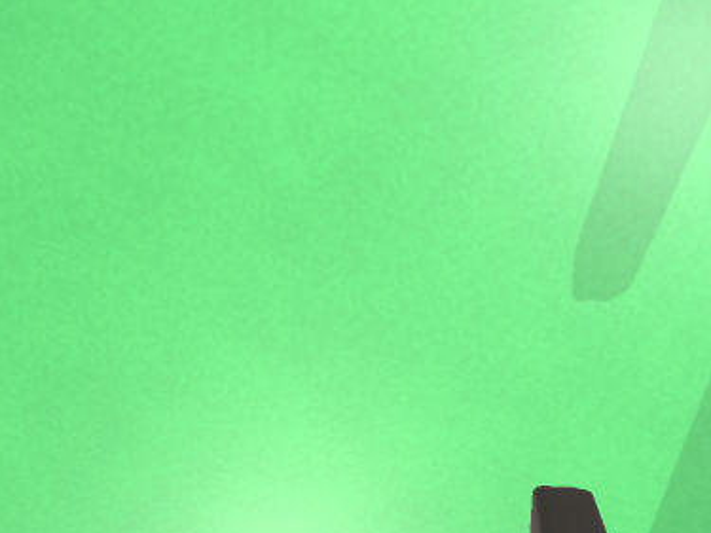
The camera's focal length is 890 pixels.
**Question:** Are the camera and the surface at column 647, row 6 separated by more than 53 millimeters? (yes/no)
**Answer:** Yes.

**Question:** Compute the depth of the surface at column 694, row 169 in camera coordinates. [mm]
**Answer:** 89 millimeters.

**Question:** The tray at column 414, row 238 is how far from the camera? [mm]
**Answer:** Roughly 95 millimeters from the viewpoint.

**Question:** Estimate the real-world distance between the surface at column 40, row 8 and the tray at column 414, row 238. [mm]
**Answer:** approx 44 millimeters

